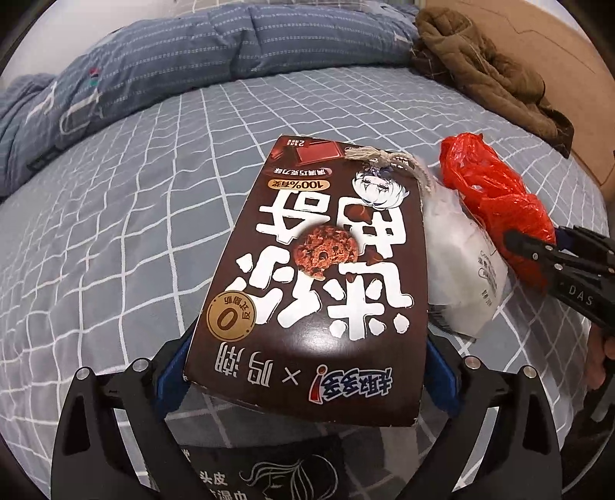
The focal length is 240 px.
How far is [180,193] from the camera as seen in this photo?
0.626 feet

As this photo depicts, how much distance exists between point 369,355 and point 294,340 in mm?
27

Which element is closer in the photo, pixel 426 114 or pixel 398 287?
pixel 398 287

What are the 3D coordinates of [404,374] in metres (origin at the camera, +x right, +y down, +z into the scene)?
(0.035, 0.043, 0.071)

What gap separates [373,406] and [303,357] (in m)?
0.030

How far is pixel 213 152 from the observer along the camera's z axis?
234 mm

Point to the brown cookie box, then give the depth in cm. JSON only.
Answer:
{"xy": [323, 276], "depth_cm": 9.2}

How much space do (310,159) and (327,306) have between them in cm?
8.5

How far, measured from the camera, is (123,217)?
177 millimetres

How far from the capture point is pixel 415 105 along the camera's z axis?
1.130 ft

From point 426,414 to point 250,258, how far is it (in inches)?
4.85

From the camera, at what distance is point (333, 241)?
100mm

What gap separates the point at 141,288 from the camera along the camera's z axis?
5.33 inches

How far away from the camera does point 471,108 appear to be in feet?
1.318

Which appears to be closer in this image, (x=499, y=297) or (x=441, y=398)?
(x=441, y=398)

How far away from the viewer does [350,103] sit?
1.085 ft

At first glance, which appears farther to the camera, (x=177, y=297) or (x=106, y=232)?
(x=106, y=232)

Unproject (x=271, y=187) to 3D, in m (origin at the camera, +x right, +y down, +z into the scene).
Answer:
(-0.017, -0.033, 0.117)
